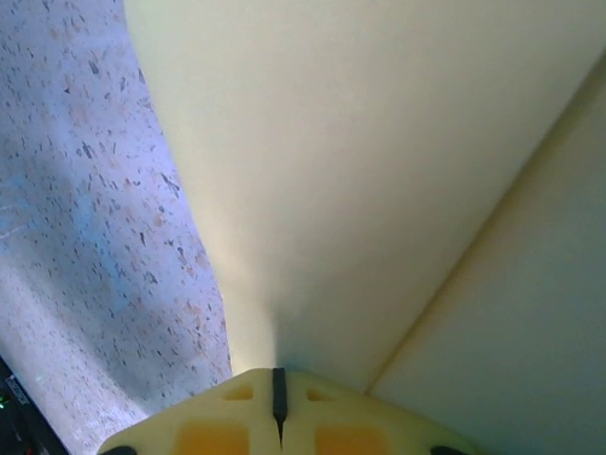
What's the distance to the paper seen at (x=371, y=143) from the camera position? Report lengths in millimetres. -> Estimated at 61 mm.
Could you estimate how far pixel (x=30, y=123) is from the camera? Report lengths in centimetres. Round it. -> It's 15 cm away.
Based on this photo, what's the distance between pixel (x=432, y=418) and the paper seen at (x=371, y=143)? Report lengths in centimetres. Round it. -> The distance is about 4 cm.
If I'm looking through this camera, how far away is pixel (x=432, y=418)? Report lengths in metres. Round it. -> That's 0.07 m.
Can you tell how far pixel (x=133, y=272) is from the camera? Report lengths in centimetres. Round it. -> Pixel (x=133, y=272) sits about 13 cm away.
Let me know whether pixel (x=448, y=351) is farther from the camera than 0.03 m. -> yes
